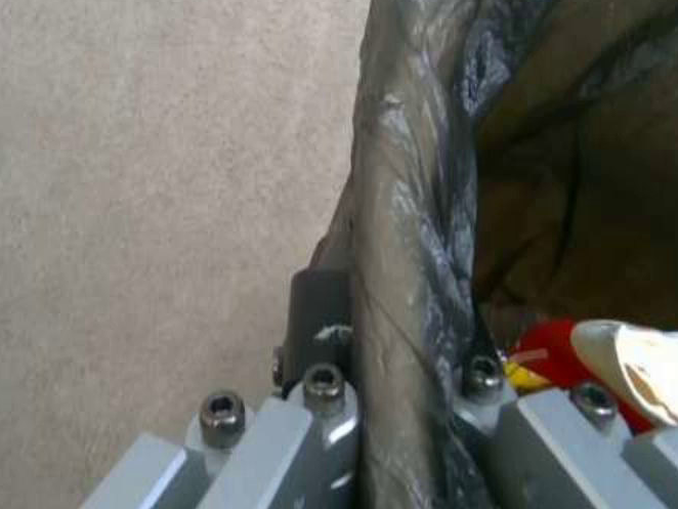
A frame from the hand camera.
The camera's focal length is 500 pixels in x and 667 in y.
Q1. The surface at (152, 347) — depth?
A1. ~0.451 m

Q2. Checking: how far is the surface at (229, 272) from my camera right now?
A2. ~0.476 m

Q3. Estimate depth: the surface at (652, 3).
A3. ~0.180 m

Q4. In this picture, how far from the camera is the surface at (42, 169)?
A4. ~0.464 m

